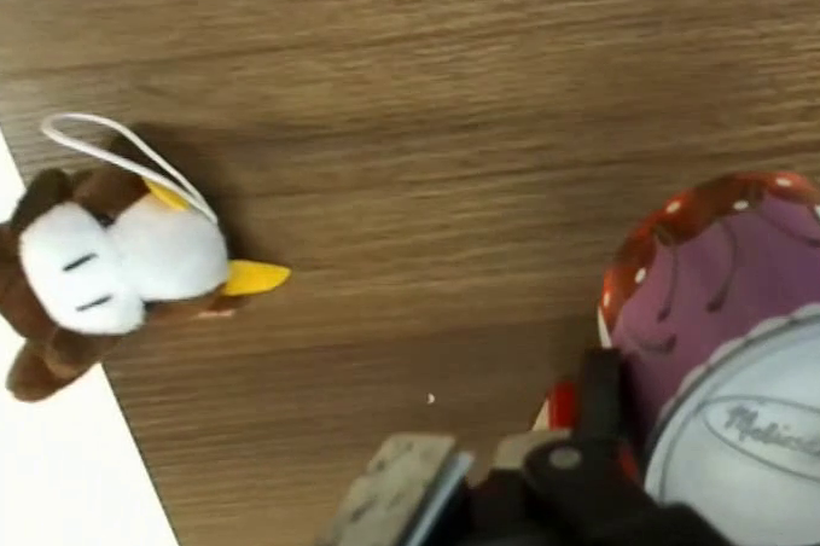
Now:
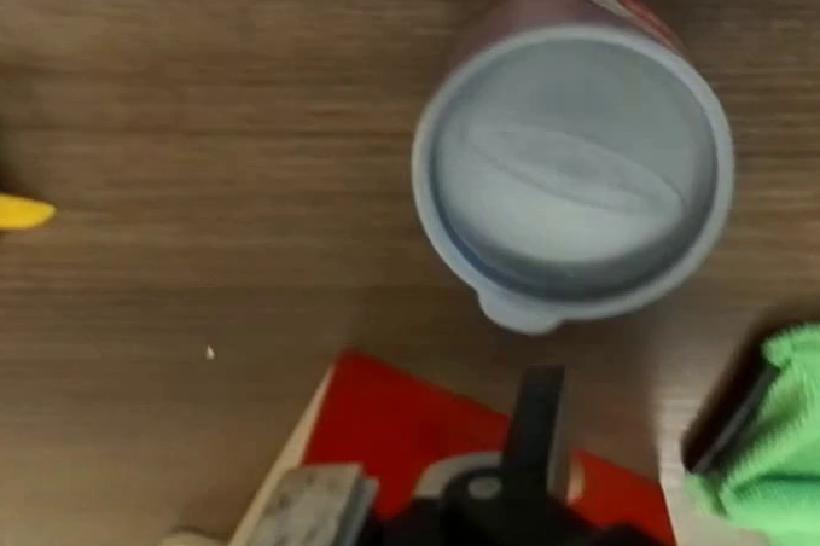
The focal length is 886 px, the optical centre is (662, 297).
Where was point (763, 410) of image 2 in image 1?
out of view
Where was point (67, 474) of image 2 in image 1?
[295, 533]
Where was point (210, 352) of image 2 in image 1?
[431, 397]
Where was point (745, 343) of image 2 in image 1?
out of view
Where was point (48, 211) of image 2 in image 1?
[285, 273]
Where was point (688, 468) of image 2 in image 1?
out of view
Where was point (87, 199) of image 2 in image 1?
[320, 258]
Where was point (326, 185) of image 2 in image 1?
[533, 220]
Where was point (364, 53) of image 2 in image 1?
[566, 88]
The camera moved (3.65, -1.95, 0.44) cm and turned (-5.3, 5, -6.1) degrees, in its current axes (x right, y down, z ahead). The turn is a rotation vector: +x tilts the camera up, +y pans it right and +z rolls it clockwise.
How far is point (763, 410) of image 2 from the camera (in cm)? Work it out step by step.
Same point in image 1: out of view, so can't triangulate
Estimated depth: about 28.6 cm
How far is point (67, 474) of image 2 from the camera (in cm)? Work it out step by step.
Same point in image 1: (295, 533)
Lens distortion: small
Without the rotation = (295, 533) rotated by (5.3, -5, 6.1) degrees = (189, 410)
Disparity in x = 189 - 67 = 122 px
Pixels from centre = 189 - 662 = -473 px
Depth = (focal length * move right - pixels from centre * move ahead) / disparity = (886 * 3.65 - (-473) * 0.44) / 122 = (3233.9 - (-208.12)) / 122 = 3442.02 / 122 = 28.2 cm
